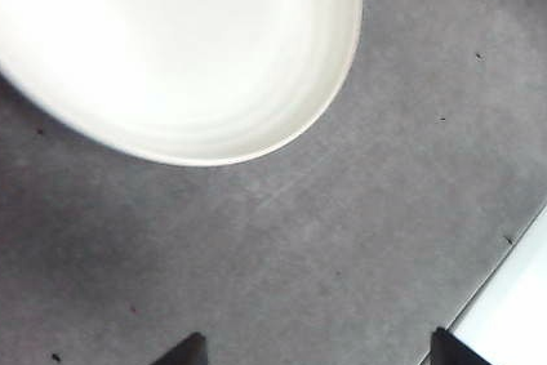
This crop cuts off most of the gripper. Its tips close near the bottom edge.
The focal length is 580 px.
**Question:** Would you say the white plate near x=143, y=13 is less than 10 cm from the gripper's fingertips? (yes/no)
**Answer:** no

